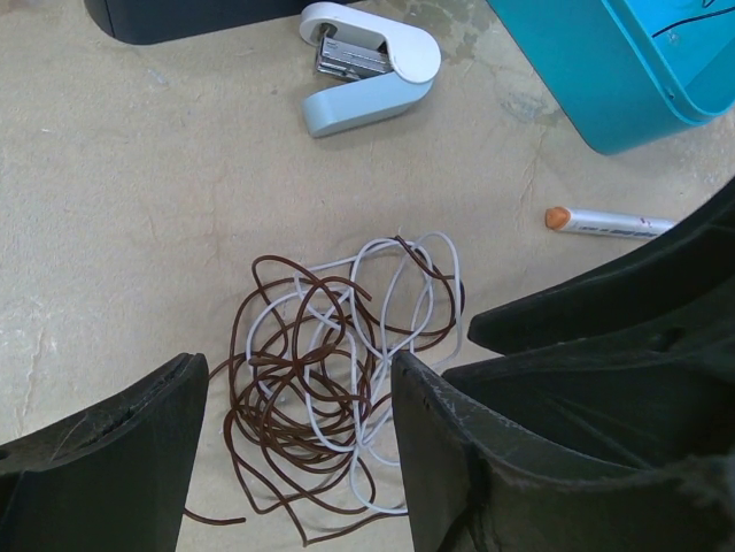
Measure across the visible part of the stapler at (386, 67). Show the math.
True span ≈ 5.7 cm
Edge pixels: (317, 70), (439, 66)
Span in the image = √((439 − 317)² + (70 − 66)²) = 122 px
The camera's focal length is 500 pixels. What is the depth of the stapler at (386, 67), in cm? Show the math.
Depth = focal length × true span / span in the image = 500 × 5.7 / 122 = 23.4 cm
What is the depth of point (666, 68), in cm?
22.7
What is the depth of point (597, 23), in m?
0.235
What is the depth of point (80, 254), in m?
0.209
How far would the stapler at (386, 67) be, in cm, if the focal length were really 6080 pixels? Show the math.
Depth = focal length × true span / span in the image = 6080 × 5.7 / 122 = 284.1 cm
